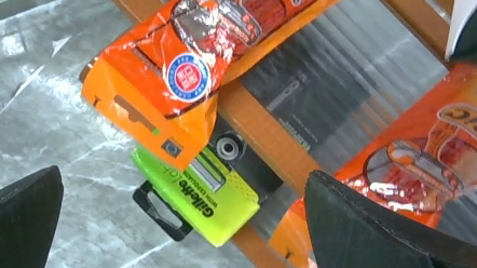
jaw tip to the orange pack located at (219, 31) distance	9.8 centimetres
